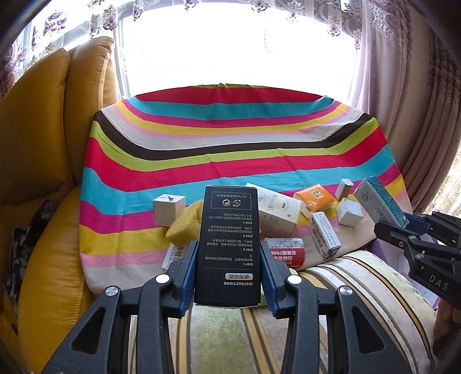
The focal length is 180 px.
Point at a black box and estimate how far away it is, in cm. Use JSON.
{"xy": [228, 244], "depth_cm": 10.4}
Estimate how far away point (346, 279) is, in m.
0.162
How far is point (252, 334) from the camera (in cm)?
12.1
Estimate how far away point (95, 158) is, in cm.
27.4
